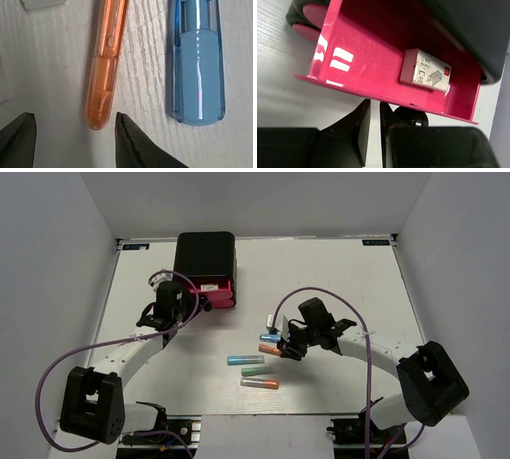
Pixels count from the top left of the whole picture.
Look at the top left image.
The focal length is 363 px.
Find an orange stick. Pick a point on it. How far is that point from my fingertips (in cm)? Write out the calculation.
Where the fingertips would meet: pixel (74, 122), depth ≈ 14.9 cm
Orange stick: pixel (106, 43), depth ≈ 16.9 cm
Ahead = object depth - fingertip depth = 16.9 - 14.9 = 2.0 cm
Right of the fingertips ≈ 1.4 cm
Down from the fingertips ≈ -3.4 cm
Distance = sqrt(ahead^2 + right^2 + down^2) = sqrt(2.0^2 + 1.4^2 + (-3.4)^2) = 4.2 cm
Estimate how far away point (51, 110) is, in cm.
19.4
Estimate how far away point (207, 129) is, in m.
0.199
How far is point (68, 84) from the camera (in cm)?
19.3
